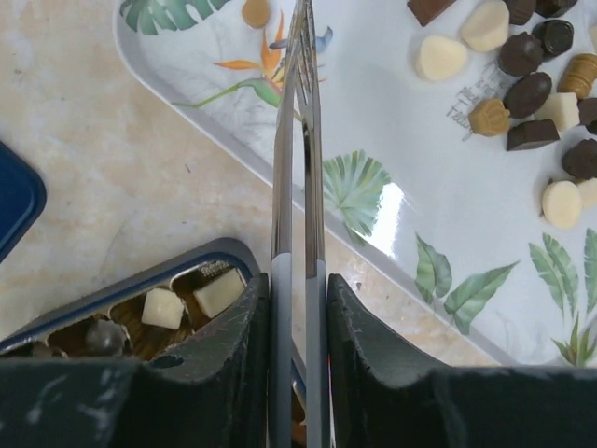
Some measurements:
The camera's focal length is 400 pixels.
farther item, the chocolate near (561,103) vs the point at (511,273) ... The point at (511,273).
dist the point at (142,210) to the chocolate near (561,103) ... 31.1 centimetres.
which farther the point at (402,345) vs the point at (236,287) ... The point at (236,287).
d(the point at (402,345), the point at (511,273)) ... 28.1 centimetres.
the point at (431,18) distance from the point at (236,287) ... 23.4 centimetres.
